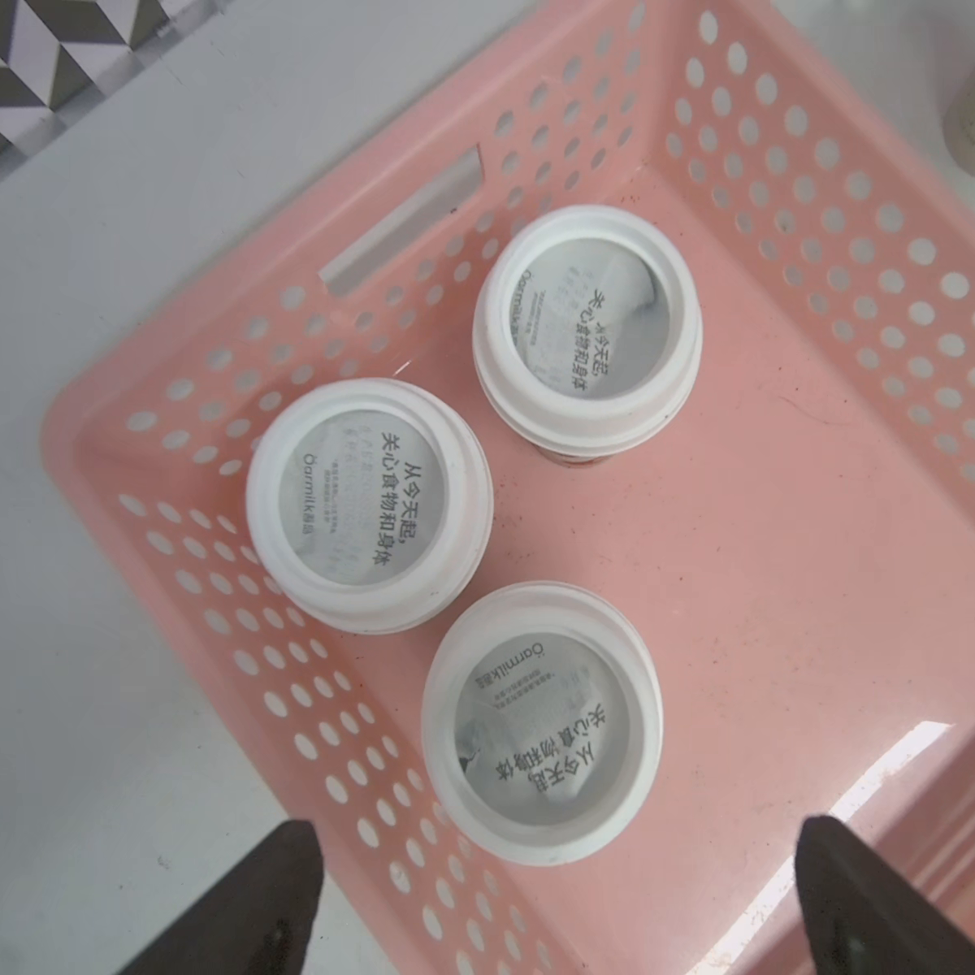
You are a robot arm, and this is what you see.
**Question:** How far forward must the end effector still travel before its fingertips draw level with the pink basket at (x=928, y=339) (centimeters)?
**Answer:** 14.9

**Question:** L/R offset to the pink basket at (x=928, y=339) from the tips (centimeters)? Use signs: + is right.
**Answer:** +15.0

**Question:** How big a vertical shift, in the gripper's own frame, aims the gripper at the pink basket at (x=928, y=339) (centimeters)? Use signs: + is down.
**Answer:** -5.2

